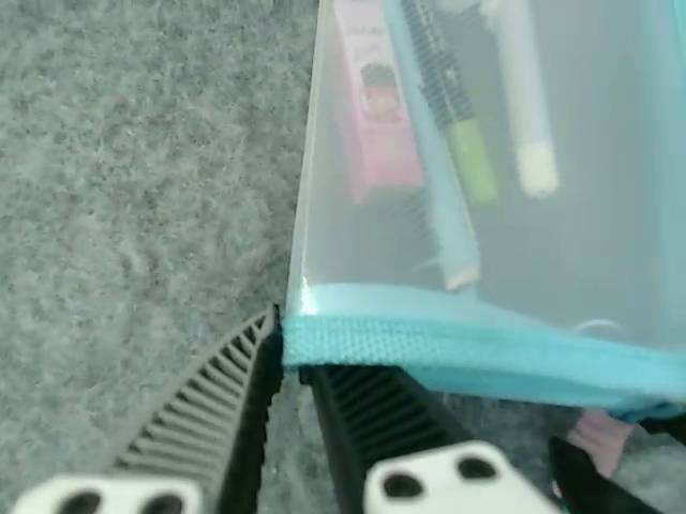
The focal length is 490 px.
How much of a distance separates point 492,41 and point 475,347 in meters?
0.116

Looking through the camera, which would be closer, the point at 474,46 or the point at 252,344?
the point at 252,344

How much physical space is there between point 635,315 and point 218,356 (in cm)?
12.8

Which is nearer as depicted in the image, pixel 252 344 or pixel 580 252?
pixel 252 344

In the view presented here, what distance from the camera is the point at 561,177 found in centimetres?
16.2

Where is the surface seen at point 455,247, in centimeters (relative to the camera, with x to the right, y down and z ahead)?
(3.5, -0.2, 14.1)

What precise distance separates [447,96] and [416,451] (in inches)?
4.60

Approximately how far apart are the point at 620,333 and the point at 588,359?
0.040 metres

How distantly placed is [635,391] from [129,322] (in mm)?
146

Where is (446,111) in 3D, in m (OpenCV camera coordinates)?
(0.035, -0.045, 0.154)

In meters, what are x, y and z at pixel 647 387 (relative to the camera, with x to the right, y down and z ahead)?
(0.079, 0.034, 0.123)

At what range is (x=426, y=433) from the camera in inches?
3.08

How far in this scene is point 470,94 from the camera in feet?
0.522

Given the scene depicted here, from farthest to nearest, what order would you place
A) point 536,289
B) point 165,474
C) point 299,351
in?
1. point 536,289
2. point 299,351
3. point 165,474

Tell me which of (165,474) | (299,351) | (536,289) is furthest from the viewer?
(536,289)

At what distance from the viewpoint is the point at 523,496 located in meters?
0.063

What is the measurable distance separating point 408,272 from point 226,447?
7.3 centimetres

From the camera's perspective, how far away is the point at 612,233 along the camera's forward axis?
0.161 metres

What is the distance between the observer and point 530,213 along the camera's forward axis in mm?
155

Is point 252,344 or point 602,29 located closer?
point 252,344

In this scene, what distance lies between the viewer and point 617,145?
0.553 feet

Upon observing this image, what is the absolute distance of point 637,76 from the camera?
176 millimetres

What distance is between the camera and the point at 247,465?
8.2cm
